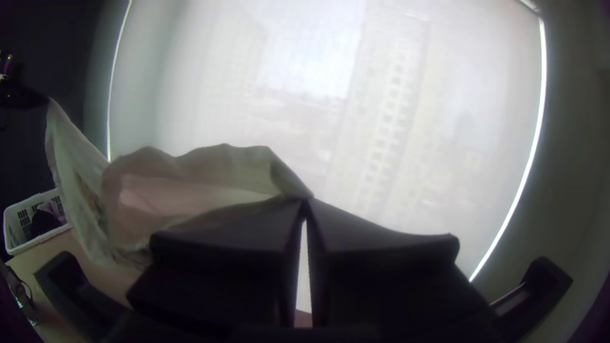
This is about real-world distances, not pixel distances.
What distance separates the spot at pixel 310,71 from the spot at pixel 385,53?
5 inches.
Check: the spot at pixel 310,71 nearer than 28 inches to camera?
Yes.
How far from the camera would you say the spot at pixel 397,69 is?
12 inches.
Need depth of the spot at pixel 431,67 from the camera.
11 inches.
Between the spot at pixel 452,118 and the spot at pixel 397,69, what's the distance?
5 inches.
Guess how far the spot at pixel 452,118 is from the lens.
12 inches.
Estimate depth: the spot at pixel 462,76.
11 inches.
